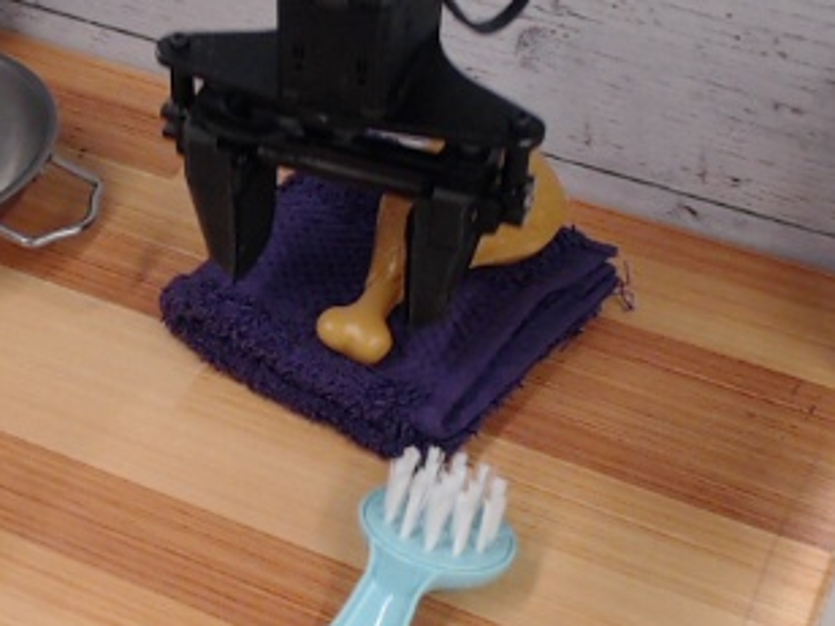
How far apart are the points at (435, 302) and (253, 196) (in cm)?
6.0
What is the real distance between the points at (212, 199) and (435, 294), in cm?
6.5
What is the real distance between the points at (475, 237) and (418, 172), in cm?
2.2
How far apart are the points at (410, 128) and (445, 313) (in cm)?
5.8
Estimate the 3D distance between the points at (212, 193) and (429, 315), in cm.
6.7
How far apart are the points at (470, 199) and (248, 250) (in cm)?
7.9
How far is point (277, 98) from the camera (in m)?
0.413
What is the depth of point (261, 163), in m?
0.453
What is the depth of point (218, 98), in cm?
43.0
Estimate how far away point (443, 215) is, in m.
0.413
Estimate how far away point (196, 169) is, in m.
0.436
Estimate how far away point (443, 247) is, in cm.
42.1
